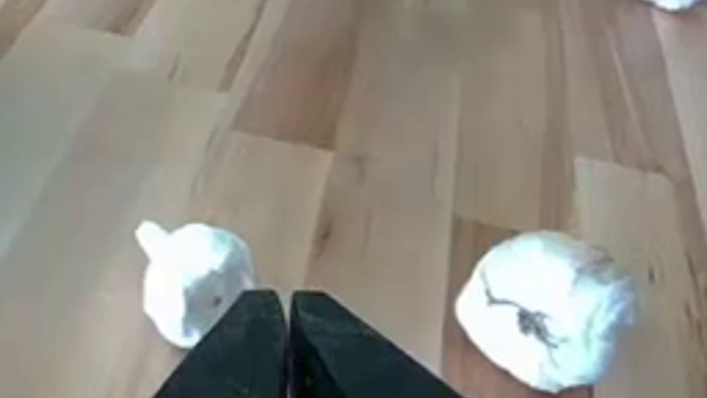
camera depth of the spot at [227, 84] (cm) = 34.7
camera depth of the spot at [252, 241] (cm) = 28.6
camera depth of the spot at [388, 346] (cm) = 8.9
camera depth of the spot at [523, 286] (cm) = 24.5
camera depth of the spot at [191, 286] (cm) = 23.2
